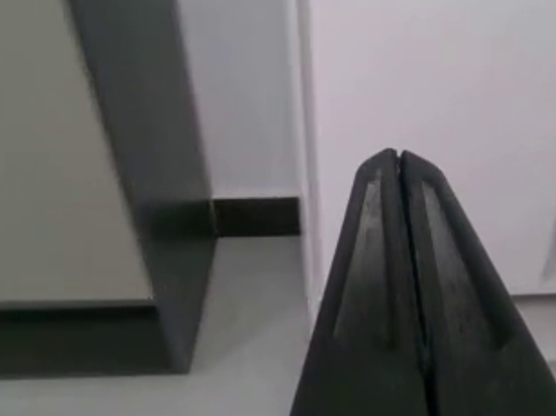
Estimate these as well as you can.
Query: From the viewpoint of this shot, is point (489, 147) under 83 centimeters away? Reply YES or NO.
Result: YES
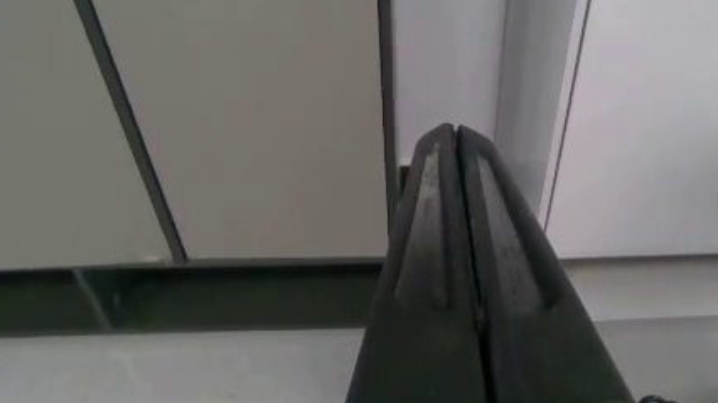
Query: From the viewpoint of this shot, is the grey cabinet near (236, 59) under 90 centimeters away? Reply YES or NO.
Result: YES
